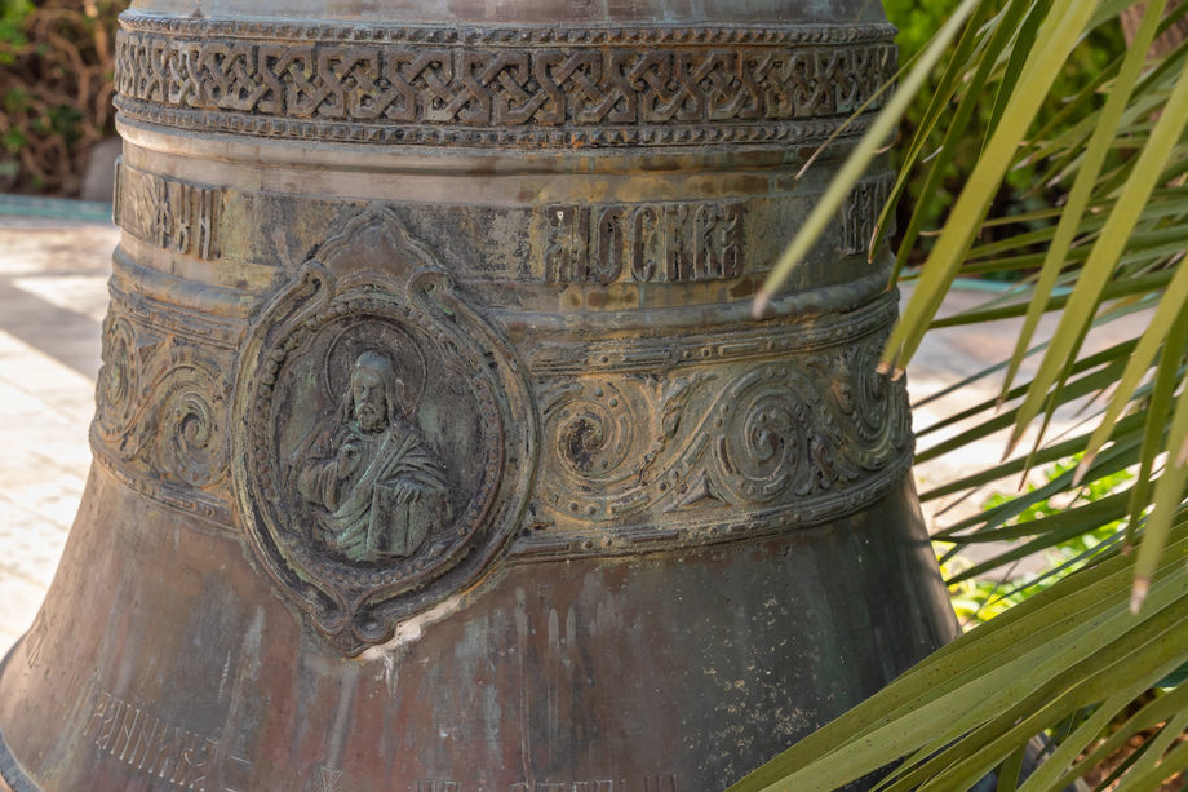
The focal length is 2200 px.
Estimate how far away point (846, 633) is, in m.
1.369
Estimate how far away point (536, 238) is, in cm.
127.9
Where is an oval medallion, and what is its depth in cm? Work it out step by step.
Location: (378, 433)
Opposite edges: (378, 208), (378, 642)
Span in pixels = 642 − 208 = 434 px
Actual span ≈ 25.5 cm
Depth = focal length × actual span ÷ span in pixels = 2200 × 25.5 ÷ 434 = 129.3 cm
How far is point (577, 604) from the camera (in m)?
1.304
